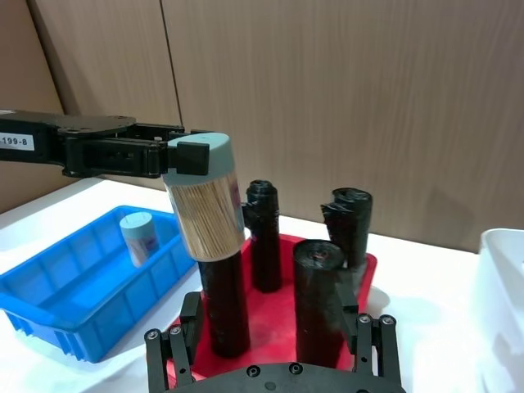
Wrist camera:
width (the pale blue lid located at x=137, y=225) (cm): 5
